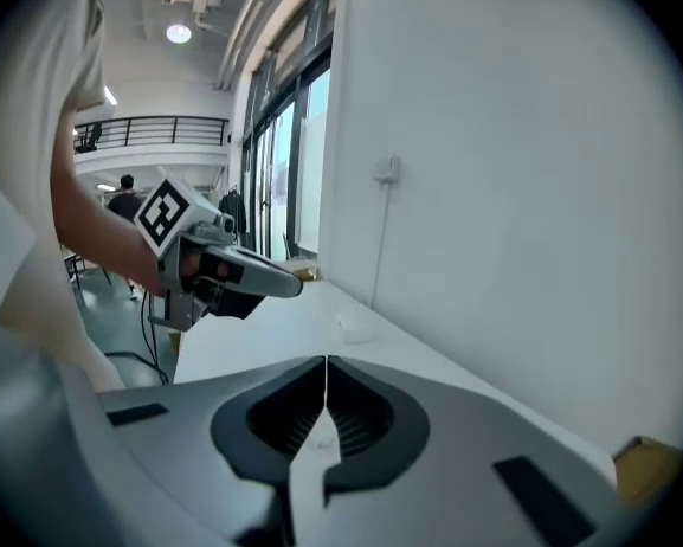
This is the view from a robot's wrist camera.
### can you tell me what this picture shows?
a gripper's-eye view of a white table against a white wall, with a person in a light shirt holding another gripper that has a black and white marker on it, and a big room with tall windows behind.

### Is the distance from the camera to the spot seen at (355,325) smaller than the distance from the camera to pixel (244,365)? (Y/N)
N

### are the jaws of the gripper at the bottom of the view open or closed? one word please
closed

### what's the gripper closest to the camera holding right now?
nothing that i can see

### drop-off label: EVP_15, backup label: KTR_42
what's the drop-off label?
the drop-off label is EVP_15.

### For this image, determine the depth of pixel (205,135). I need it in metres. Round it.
approximately 3.40 m

